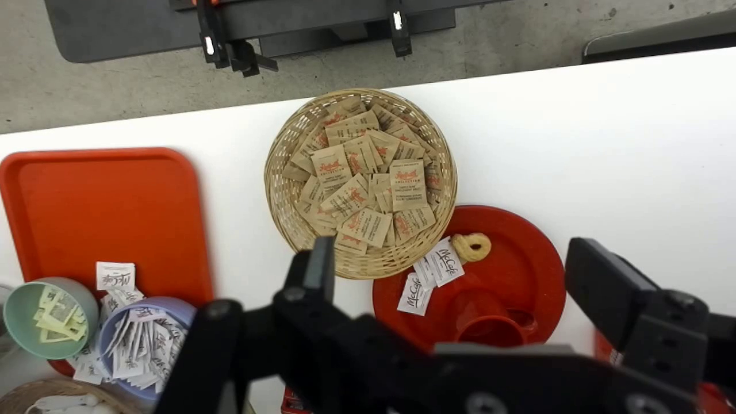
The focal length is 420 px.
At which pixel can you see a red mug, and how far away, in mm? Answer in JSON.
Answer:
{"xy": [480, 313], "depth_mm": 551}

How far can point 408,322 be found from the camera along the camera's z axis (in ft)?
2.072

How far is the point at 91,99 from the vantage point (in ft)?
5.409

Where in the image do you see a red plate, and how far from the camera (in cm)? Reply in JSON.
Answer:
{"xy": [529, 248], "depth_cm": 58.7}

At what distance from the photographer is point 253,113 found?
574 mm

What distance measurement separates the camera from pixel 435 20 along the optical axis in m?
1.396

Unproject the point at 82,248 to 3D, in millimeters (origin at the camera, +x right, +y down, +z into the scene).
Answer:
(-438, 64, 649)

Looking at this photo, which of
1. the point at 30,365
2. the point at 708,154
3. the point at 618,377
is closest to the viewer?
the point at 618,377

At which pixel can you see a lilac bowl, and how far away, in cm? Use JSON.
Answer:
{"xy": [173, 306], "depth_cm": 62.4}

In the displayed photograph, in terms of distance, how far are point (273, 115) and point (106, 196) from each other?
11.17 inches

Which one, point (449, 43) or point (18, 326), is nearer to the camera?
point (18, 326)

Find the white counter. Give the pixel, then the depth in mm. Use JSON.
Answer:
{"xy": [575, 144], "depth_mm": 553}

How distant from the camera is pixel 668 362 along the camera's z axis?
0.085 m

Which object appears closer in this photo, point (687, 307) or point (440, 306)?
point (687, 307)

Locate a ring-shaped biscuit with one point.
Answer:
(462, 248)

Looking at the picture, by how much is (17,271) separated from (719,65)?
1035 mm

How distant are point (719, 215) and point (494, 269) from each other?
301 millimetres

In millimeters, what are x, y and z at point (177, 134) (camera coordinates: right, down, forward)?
(-266, -101, 591)

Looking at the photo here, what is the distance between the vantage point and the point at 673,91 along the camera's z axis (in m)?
0.527

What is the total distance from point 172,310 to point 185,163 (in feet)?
0.712

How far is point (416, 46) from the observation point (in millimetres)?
1525

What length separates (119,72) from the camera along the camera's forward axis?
5.308 ft

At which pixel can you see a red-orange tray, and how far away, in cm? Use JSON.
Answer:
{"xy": [104, 202], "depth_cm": 62.5}
